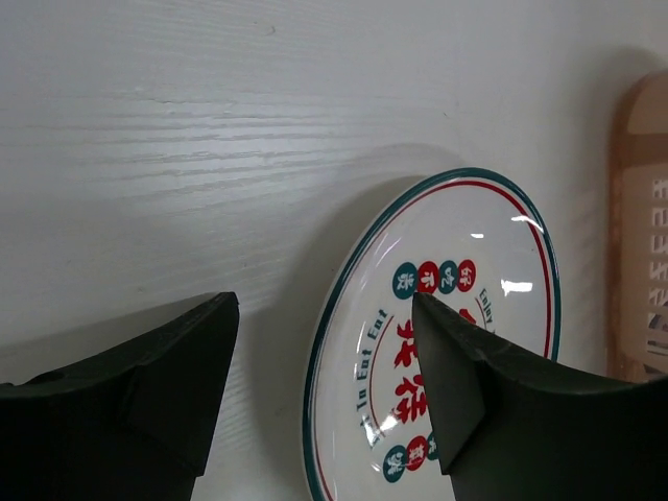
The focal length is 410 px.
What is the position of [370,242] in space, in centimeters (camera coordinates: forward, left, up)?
(16.2, -1.3, 0.5)

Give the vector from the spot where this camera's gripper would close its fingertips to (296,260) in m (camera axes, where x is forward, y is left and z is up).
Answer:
(0.016, 0.010, 0.015)

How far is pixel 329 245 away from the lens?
6.87 inches

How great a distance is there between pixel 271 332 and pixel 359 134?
3.63 inches

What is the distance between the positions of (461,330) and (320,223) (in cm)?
8.4

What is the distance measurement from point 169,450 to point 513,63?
0.264m

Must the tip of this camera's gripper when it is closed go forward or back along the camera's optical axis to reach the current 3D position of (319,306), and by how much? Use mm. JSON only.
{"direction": "forward", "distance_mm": 26}

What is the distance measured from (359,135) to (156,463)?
0.143 meters

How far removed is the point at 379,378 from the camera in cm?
19.8

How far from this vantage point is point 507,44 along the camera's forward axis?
239mm

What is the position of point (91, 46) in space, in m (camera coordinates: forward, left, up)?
(0.116, 0.071, 0.060)

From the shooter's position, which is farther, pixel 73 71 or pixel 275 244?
pixel 275 244

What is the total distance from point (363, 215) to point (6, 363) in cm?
13.5

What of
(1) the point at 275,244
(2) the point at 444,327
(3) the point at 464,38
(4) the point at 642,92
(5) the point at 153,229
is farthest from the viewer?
(4) the point at 642,92

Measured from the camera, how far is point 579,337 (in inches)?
13.53

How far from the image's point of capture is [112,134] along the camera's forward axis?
0.400 feet

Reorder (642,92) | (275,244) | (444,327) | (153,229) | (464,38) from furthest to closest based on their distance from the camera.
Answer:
(642,92)
(464,38)
(275,244)
(153,229)
(444,327)

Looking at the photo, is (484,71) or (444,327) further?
(484,71)

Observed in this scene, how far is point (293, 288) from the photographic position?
0.166 metres

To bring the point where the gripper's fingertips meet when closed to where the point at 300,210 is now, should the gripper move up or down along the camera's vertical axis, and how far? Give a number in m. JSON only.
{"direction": "up", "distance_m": 0.035}

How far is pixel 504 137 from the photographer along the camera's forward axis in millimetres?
246

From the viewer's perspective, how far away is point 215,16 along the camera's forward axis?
0.136 m

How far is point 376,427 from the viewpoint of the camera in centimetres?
20.1

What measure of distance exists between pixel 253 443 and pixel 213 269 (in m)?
0.072

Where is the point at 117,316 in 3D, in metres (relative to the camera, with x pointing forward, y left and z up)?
(0.128, 0.069, -0.019)

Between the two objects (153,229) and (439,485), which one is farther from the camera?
(439,485)

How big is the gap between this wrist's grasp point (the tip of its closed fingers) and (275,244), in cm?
2.9
